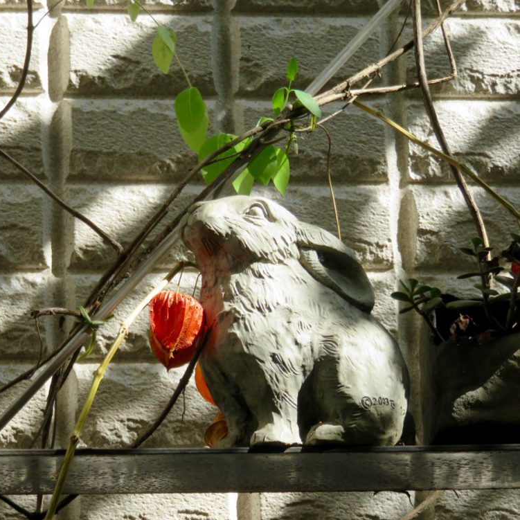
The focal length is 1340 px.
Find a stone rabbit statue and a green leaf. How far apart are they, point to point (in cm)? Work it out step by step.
Stone rabbit statue: at (292, 331), depth ≈ 93.9 cm
Green leaf: at (191, 118), depth ≈ 108.4 cm
Offset in the image plane ≈ 18.0 cm
Depth offset = 108.4 - 93.9 = 14.5 cm
Total distance = sqrt(offset in the image plane^2 + depth offset^2) = sqrt(18.0^2 + 14.5^2) = 23.1 cm
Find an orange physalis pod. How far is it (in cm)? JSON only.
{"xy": [175, 327], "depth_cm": 94.9}
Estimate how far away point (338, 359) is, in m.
0.938
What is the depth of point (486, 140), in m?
1.384
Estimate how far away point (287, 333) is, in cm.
93.7
